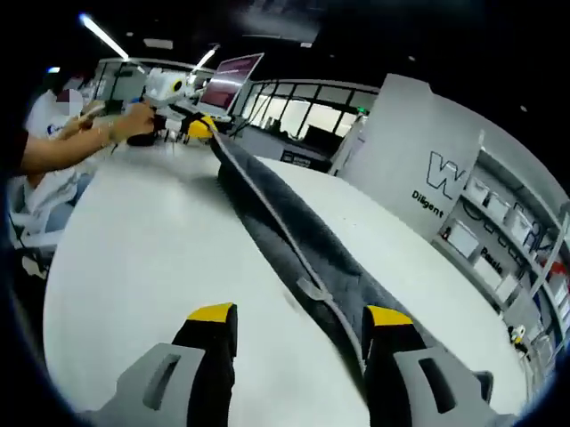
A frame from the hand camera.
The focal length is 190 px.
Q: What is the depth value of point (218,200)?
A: The depth is 31.1 centimeters.
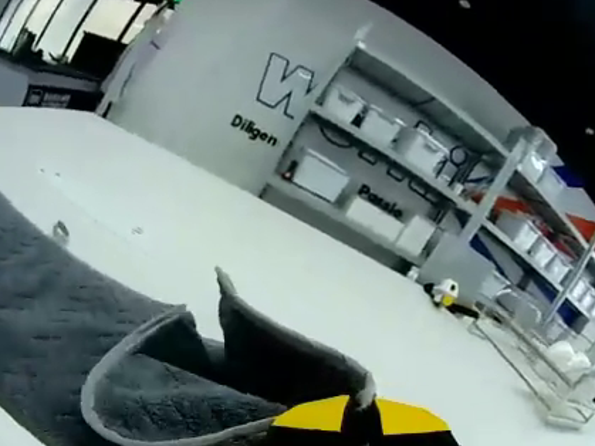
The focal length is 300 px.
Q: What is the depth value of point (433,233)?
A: The depth is 237.1 centimeters.
